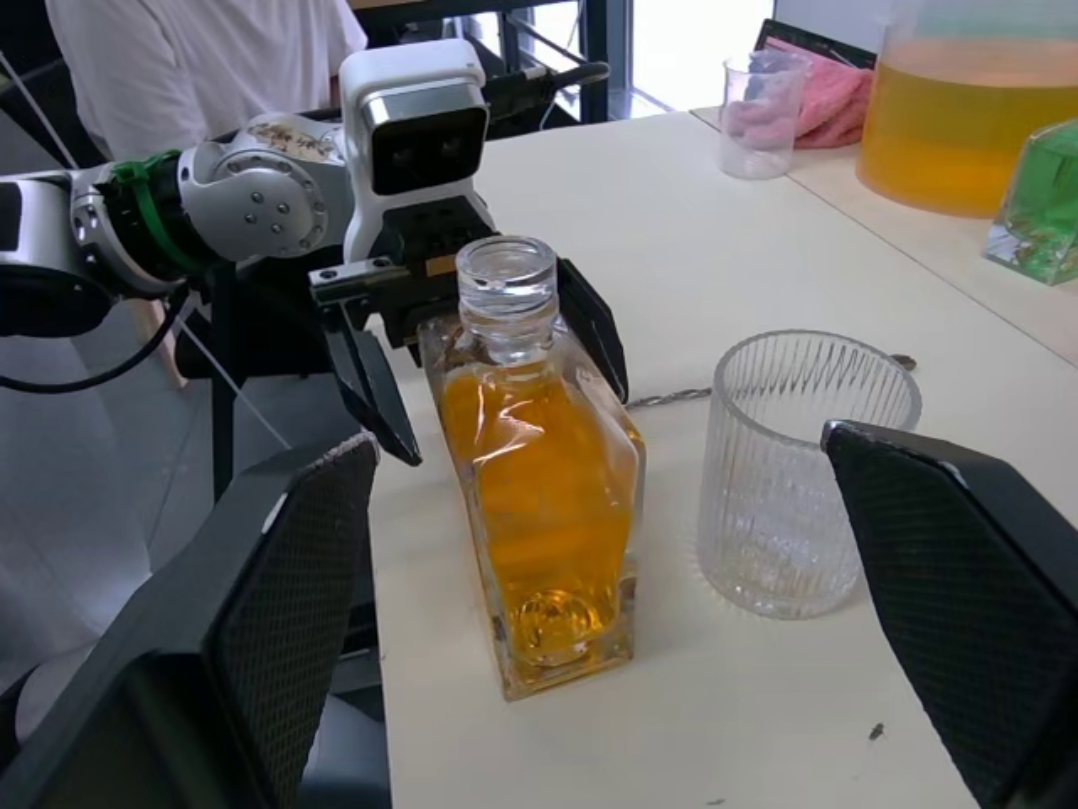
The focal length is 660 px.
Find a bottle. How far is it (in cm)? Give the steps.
Pixel: (544, 442)
Opposite edges: (460, 479), (636, 436)
Apparent size = √((636 - 460)² + (479 - 436)²) = 181 px
Real size ≈ 5.1 cm
Distance from the camera = focal length × real size / apparent size = 660 × 5.1 / 181 = 18.6 cm
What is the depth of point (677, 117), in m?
0.74
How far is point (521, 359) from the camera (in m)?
0.18
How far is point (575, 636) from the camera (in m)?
0.22
